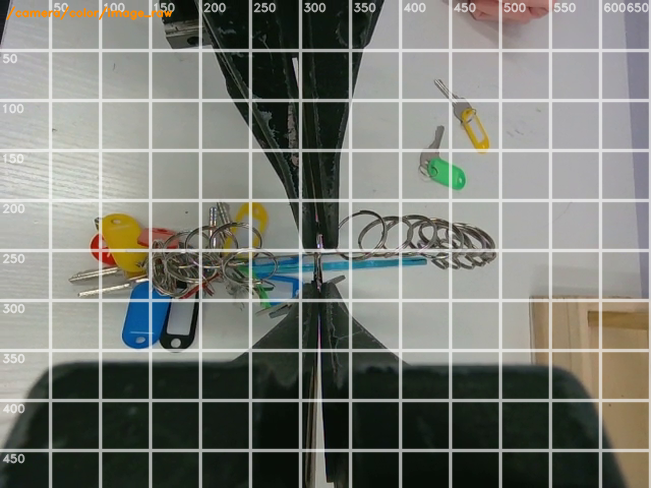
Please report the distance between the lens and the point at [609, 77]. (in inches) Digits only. 21.5
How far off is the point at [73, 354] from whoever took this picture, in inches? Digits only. 9.1
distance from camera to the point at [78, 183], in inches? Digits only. 9.6
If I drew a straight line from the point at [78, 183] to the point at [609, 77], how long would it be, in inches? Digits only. 25.8
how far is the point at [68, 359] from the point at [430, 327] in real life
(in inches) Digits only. 10.7
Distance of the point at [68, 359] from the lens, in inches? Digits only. 9.1
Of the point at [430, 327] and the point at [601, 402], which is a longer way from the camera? point at [601, 402]
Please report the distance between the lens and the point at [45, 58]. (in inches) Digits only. 9.5
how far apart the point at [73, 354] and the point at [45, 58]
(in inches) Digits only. 7.1
